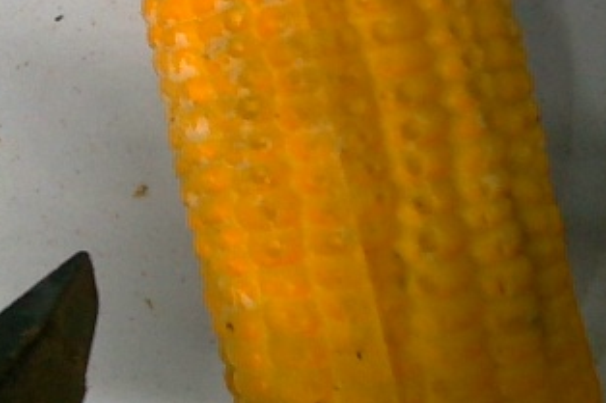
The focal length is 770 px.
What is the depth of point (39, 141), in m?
0.135
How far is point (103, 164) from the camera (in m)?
0.134
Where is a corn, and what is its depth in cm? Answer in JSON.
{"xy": [354, 124], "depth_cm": 8.3}
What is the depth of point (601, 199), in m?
0.125
